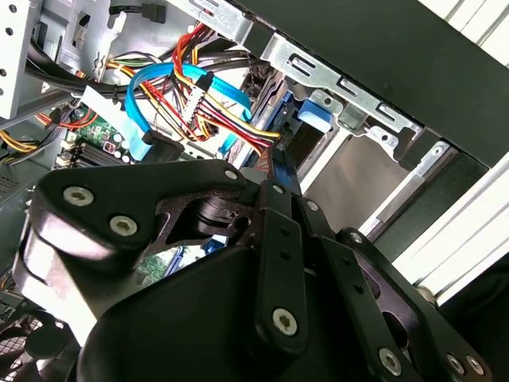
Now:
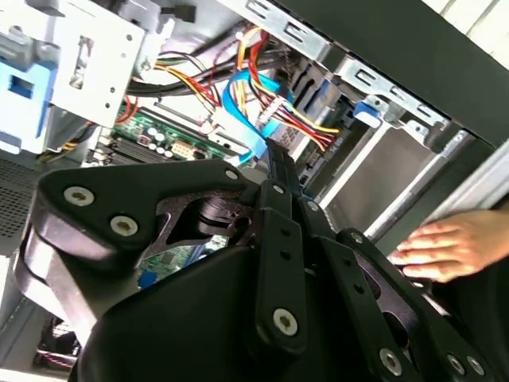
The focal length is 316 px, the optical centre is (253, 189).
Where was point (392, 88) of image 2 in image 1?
[339, 81]
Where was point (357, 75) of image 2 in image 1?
[290, 61]
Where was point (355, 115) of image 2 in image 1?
[301, 117]
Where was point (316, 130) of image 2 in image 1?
[251, 134]
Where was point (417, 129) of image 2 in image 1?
[384, 138]
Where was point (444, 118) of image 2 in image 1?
[413, 123]
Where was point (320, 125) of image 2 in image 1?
[265, 129]
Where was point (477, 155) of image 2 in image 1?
[462, 175]
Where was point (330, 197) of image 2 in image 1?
hidden
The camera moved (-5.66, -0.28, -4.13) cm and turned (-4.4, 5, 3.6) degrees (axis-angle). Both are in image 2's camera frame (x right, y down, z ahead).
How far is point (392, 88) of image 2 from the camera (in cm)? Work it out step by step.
Same point in image 1: (339, 81)
Lens distortion: small
With the camera's turn undone = (339, 81) rotated by (4.4, -5, -3.6) degrees = (304, 51)
Shift in x = 304 - 392 = -88 px
Pixels from centre = 304 - 253 = 51 px
Depth = (focal length * move right - pixels from centre * move ahead) / shift = (316 * (-5.66) - 51 * (-4.13)) / (-88) = (-1788.56 - (-210.63)) / (-88) = -1577.93 / (-88) = 17.9 cm
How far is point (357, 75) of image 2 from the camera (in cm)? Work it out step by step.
Same point in image 1: (290, 61)
Lens distortion: small
With the camera's turn undone = (290, 61) rotated by (4.4, -5, -3.6) degrees = (254, 31)
Shift in x = 254 - 357 = -103 px
Pixels from centre = 254 - 253 = 1 px
Depth = (focal length * move right - pixels from centre * move ahead) / shift = (316 * (-5.66) - 1 * (-4.13)) / (-103) = (-1788.56 - (-4.13)) / (-103) = -1784.43 / (-103) = 17.3 cm
